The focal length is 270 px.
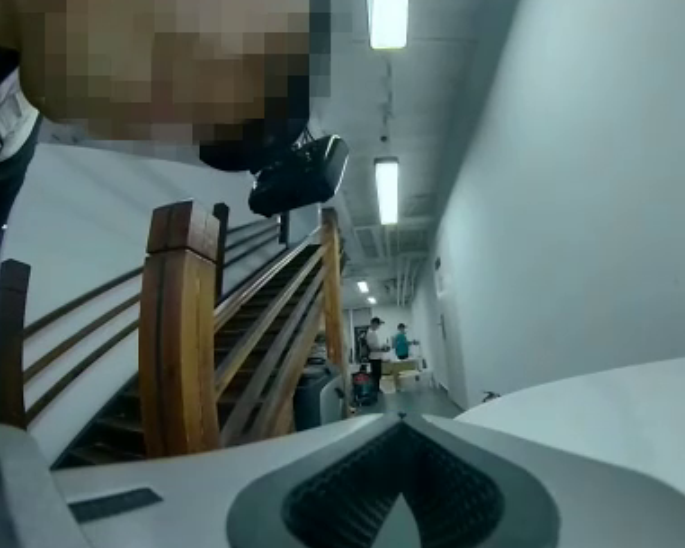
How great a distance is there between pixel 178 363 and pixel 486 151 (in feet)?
5.955

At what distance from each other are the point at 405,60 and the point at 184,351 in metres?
1.966

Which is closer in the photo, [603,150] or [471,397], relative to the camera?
[603,150]

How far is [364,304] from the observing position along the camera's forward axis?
12.395 ft

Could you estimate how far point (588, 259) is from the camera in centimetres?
67.2

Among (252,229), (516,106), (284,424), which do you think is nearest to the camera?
(516,106)

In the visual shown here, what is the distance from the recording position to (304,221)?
433.4 centimetres

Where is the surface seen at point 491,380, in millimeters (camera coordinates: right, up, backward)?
(962, -715, -1531)

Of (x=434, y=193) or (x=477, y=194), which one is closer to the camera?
(x=477, y=194)

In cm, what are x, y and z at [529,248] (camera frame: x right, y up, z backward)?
(86.0, 12.8, -106.4)

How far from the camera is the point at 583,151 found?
2.116 feet

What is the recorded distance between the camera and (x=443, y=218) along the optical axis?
2559 millimetres

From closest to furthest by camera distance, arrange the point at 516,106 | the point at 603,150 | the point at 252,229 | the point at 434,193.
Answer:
1. the point at 603,150
2. the point at 516,106
3. the point at 434,193
4. the point at 252,229

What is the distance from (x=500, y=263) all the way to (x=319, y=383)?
1.445m

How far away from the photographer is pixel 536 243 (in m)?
1.003

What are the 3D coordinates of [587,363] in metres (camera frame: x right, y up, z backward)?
(0.841, -0.322, -0.674)

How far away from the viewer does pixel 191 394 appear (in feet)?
2.164

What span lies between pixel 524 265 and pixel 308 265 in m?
1.429

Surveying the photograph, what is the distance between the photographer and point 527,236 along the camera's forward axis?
1.079 meters

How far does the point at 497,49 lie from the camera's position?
3.639ft

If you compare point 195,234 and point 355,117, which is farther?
point 355,117

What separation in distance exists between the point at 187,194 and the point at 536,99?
292.6cm

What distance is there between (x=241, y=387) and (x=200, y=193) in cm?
238.5
